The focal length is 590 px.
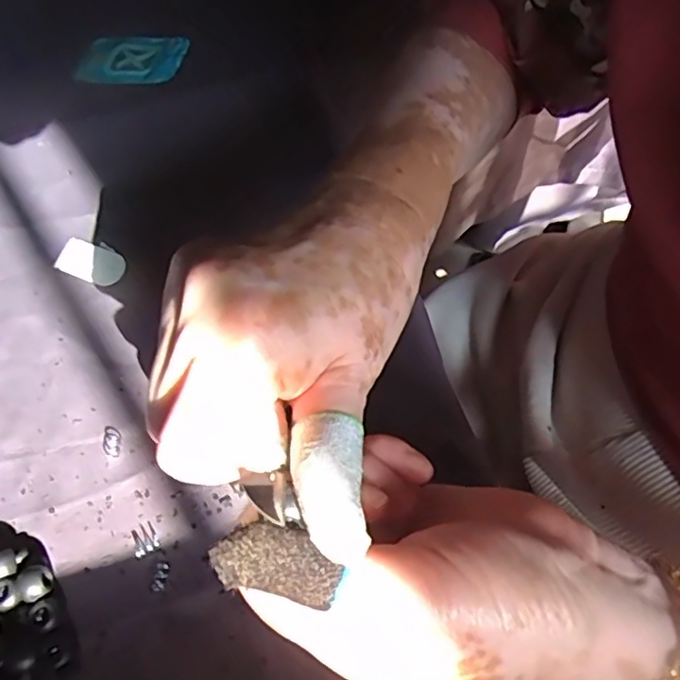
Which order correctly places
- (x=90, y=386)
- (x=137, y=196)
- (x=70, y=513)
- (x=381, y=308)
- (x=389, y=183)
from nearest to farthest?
(x=381, y=308)
(x=389, y=183)
(x=70, y=513)
(x=90, y=386)
(x=137, y=196)

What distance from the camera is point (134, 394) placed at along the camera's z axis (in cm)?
32.7

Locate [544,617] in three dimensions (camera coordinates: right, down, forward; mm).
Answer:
(55, 75, 160)

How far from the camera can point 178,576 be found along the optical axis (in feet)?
0.900

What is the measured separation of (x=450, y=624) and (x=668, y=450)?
19.3cm

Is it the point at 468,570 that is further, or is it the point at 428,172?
the point at 428,172

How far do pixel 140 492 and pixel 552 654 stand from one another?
0.210 m

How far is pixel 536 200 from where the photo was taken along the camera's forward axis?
2.678ft

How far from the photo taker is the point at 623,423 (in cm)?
31.2

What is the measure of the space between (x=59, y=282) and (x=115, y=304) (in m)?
0.041

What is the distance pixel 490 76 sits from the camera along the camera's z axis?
291 mm

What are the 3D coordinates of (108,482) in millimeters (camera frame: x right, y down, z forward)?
(-119, 73, 303)

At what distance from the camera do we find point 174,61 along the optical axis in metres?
0.488

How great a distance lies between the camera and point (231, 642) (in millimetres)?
258

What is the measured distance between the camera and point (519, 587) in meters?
0.160

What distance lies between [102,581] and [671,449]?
0.281 m

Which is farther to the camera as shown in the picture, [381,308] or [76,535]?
[76,535]

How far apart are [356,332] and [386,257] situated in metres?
0.031

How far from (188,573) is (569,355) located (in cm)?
24.6

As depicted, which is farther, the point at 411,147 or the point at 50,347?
the point at 50,347

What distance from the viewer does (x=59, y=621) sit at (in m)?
0.264

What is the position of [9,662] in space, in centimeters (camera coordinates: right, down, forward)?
(-14.0, 13.7, 25.1)

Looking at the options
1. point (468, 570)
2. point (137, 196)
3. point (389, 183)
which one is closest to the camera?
point (468, 570)
